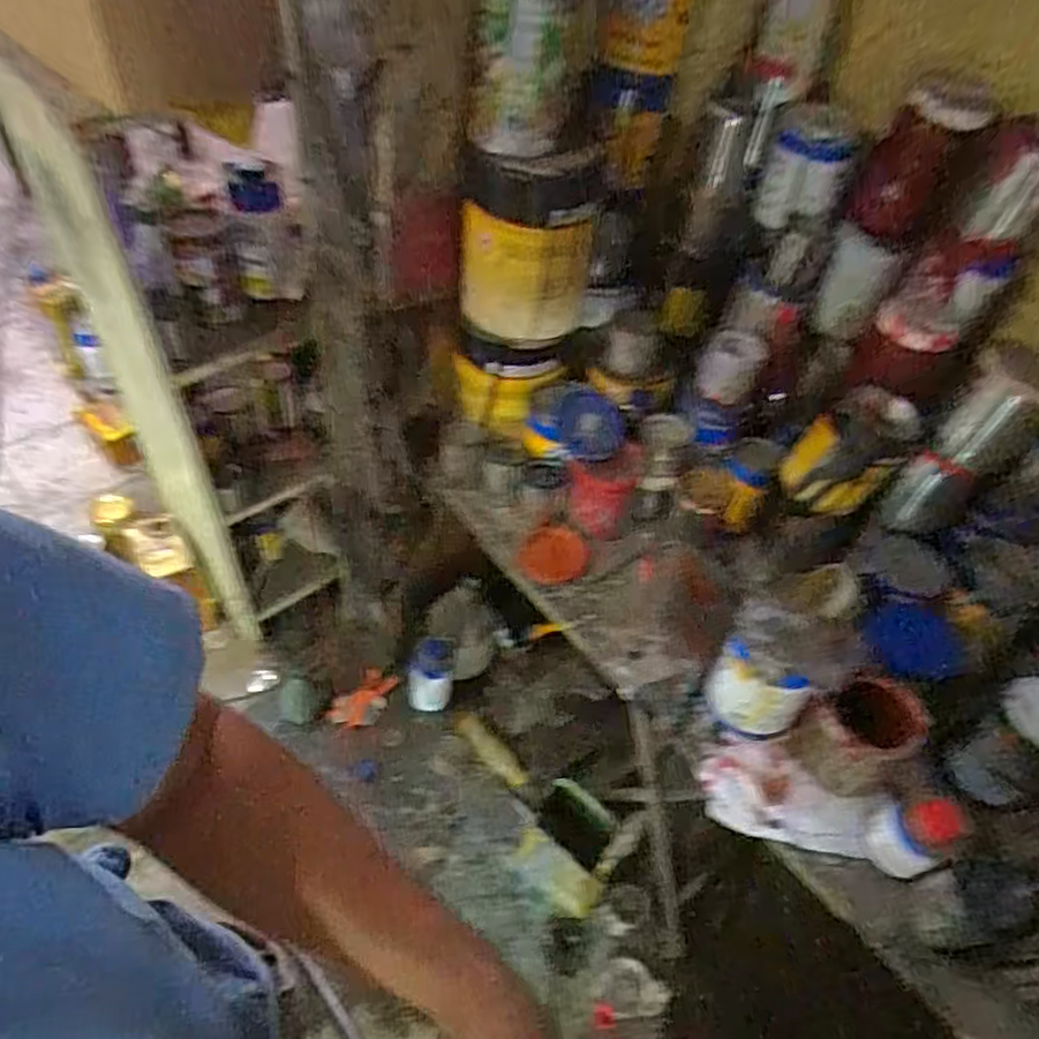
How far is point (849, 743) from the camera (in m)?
0.749
